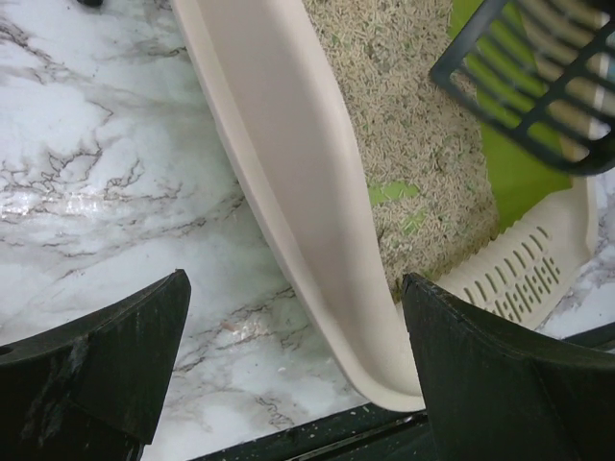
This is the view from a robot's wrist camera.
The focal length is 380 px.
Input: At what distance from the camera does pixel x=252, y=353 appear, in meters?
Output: I'd estimate 0.291 meters.
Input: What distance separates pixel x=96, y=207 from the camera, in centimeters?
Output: Somewhere near 24.9 centimeters.
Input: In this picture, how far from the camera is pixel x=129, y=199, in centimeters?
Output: Roughly 25.7 centimeters.
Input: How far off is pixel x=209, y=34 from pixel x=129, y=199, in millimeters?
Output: ~123 millimeters
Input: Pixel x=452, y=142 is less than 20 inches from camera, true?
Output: Yes.
